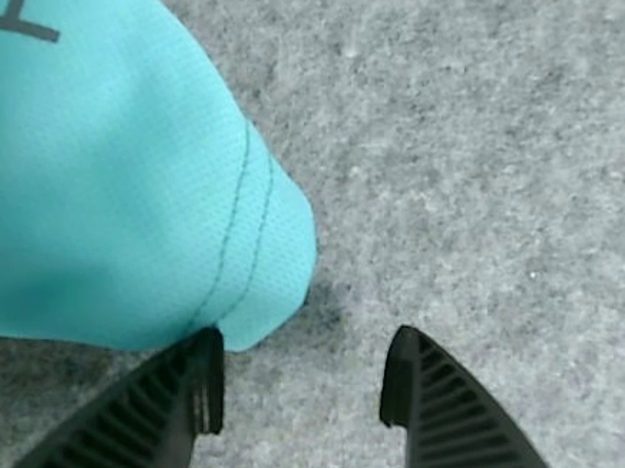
How far is point (254,25) from me, looking through this camera? No need to be exact. -> approx. 0.14 meters
how far is point (516,390) from point (264,337) in real life
No need to be exact. -> approx. 0.06 meters
From the camera, how far is point (264,337)? No need to be exact. -> approx. 0.14 meters
Could you estimate how far point (265,335) is from the camera? No need to be exact. -> approx. 0.14 meters
How far is point (265,335) from point (10,441)? No need to be exact. -> approx. 0.06 meters
Estimate depth: point (393,80). No need to be exact. -> approx. 0.14 meters
Less than 0.06 meters between the lens and point (555,171)? -> no
